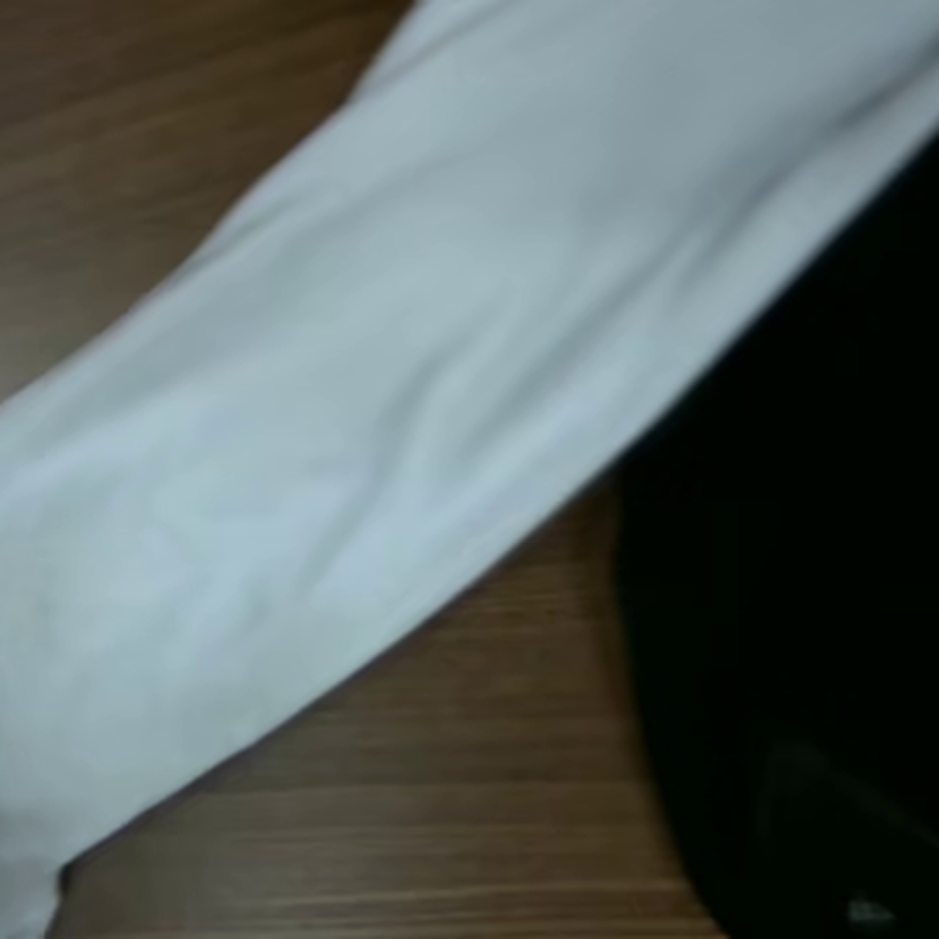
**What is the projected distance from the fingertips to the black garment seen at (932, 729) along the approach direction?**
~101 mm.

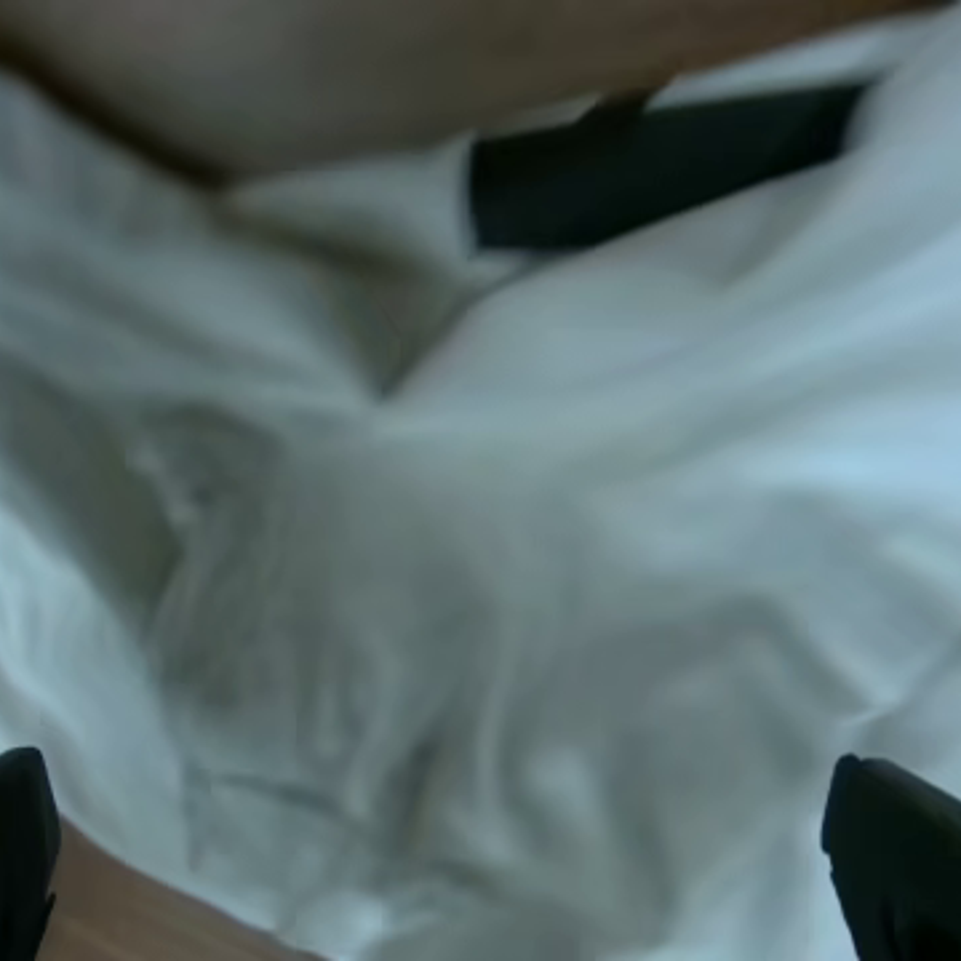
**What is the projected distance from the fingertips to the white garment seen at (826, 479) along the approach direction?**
~58 mm.

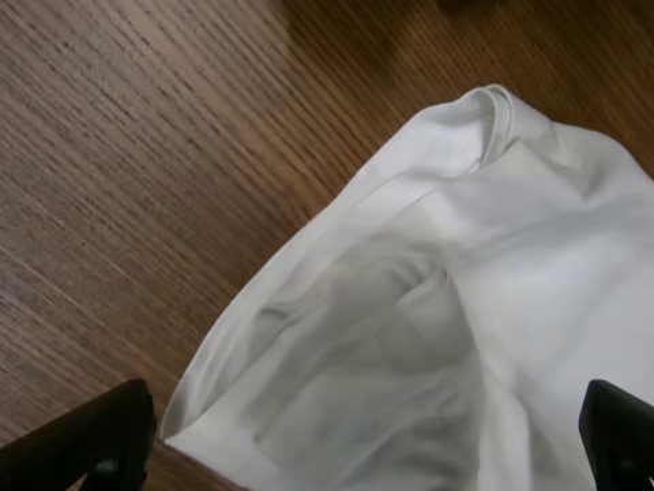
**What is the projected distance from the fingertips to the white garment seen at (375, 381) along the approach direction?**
~38 mm.

